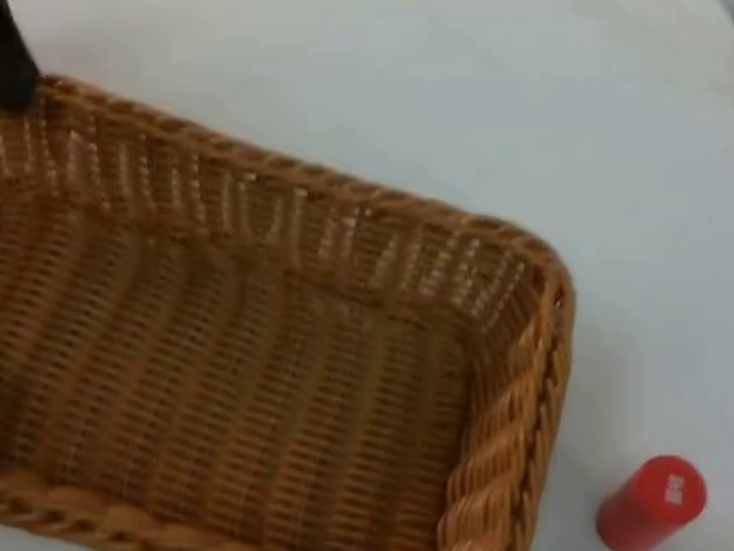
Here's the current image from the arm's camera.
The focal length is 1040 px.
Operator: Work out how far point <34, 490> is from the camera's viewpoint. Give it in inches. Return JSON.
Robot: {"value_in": 15.1}
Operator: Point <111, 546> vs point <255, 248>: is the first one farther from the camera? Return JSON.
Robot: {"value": false}
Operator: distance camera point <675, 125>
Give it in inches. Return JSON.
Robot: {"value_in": 23.0}
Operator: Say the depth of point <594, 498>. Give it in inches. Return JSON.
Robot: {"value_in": 18.6}
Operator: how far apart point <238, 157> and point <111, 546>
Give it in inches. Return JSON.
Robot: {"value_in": 6.9}
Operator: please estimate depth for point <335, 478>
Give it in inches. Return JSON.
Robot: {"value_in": 18.1}
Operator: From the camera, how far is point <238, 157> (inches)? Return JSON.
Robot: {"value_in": 18.1}
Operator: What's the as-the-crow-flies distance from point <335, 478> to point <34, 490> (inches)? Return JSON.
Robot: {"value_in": 5.2}
